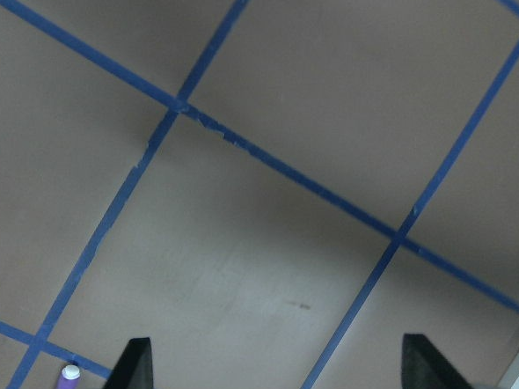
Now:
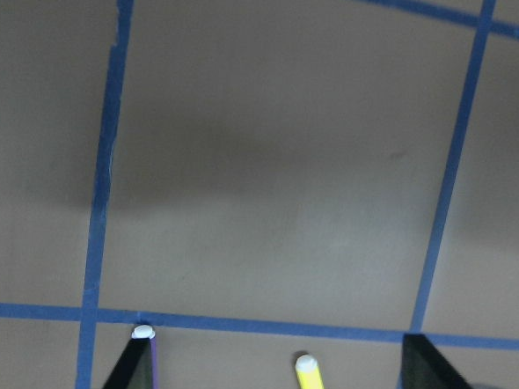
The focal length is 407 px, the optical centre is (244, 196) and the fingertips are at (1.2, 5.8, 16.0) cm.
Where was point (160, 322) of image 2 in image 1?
[86, 367]
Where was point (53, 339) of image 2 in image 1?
[3, 352]
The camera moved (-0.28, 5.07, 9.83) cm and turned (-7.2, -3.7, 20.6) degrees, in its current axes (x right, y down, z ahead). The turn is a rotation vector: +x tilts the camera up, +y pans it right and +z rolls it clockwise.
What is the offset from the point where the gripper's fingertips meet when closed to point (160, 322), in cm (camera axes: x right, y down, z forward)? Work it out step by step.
Same point in image 1: (86, 367)
Lens distortion: small
Without the rotation = (86, 367) rotated by (7.2, 3.7, -20.6) degrees = (178, 345)
Shift in y = 345 - 322 = 23 px
Pixels from centre = 345 - 196 = 149 px
Depth = (focal length · move down - pixels from centre · move ahead) / shift = (407 · 5.07 - 149 · 9.83) / 23 = (2063.49 - 1464.67) / 23 = 598.82 / 23 = 26.0 cm
Right of the camera = (x - centre x) · depth / focal length = (160 - 244) · 26.0 / 407 = -5.4 cm
Down from the camera = (y - centre y) · depth / focal length = (322 - 196) · 26.0 / 407 = 8.0 cm
Offset = (right, down, depth) - fingertips = (-5.4, 8.0, 26.0) - (1.2, 5.8, 16.0) = (-6.6, 2.2, 10.0) cm
Between the fingers? no
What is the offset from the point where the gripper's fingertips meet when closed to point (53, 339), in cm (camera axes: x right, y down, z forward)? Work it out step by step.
Same point in image 1: (3, 352)
Lens distortion: small
Without the rotation = (3, 352) rotated by (7.2, 3.7, -20.6) degrees = (103, 356)
Shift in x = 103 - 53 = 50 px
Pixels from centre = 103 - 244 = -141 px
Depth = (focal length · move right - pixels from centre · move ahead) / shift = (407 · (-0.28) - (-141) · 9.83) / 50 = (-113.96 - (-1386.03)) / 50 = 1272.07 / 50 = 25.4 cm
Right of the camera = (x - centre x) · depth / focal length = (53 - 244) · 25.4 / 407 = -11.9 cm
Down from the camera = (y - centre y) · depth / focal length = (339 - 196) · 25.4 / 407 = 8.9 cm
Offset = (right, down, depth) - fingertips = (-11.9, 8.9, 25.4) - (1.2, 5.8, 16.0) = (-13.1, 3.1, 9.4) cm
Between the fingers? no
